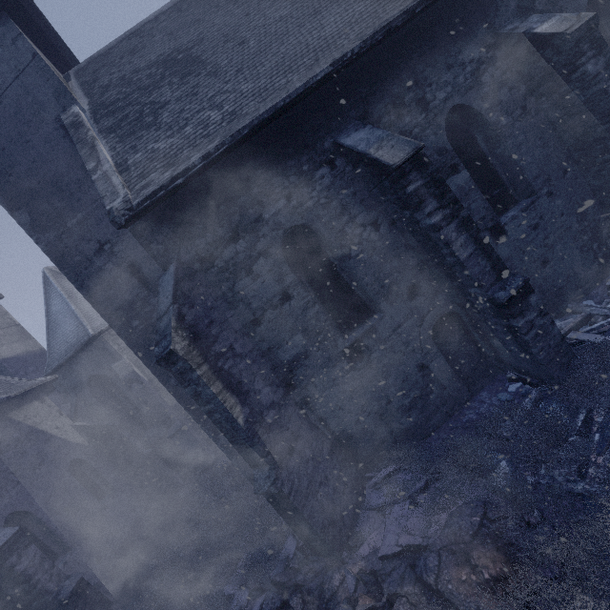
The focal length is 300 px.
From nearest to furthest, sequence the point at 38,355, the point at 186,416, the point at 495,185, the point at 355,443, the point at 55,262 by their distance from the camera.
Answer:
the point at 355,443
the point at 495,185
the point at 55,262
the point at 186,416
the point at 38,355

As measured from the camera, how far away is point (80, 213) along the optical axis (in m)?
7.72

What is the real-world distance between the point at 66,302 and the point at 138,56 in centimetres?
1119

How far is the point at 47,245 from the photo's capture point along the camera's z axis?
25.1 feet

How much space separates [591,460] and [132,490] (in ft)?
50.7

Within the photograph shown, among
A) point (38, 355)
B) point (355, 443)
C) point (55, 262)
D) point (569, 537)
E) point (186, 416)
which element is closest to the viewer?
point (569, 537)

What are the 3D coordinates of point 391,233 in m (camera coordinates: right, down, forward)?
(1.80, -1.50, 6.38)

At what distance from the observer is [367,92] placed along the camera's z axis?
6.16 m

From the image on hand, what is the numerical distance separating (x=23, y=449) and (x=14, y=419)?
1.19m

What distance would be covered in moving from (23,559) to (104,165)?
8957 mm

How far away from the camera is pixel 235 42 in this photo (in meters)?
7.25

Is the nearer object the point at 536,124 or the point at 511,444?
the point at 511,444

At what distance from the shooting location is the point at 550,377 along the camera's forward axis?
5480 millimetres

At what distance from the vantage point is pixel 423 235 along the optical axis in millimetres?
5730

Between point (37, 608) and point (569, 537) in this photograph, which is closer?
point (569, 537)

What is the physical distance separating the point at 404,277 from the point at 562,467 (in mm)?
3899

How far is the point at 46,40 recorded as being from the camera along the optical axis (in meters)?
8.46

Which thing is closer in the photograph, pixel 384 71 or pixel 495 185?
pixel 384 71

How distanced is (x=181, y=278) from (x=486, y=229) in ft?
21.1

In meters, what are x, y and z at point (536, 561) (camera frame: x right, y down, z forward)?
(2.78, 3.09, 3.67)

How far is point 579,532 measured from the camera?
12.1 ft

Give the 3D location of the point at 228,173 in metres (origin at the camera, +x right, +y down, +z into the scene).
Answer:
(-1.47, -2.51, 5.84)

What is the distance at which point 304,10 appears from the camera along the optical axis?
23.3ft
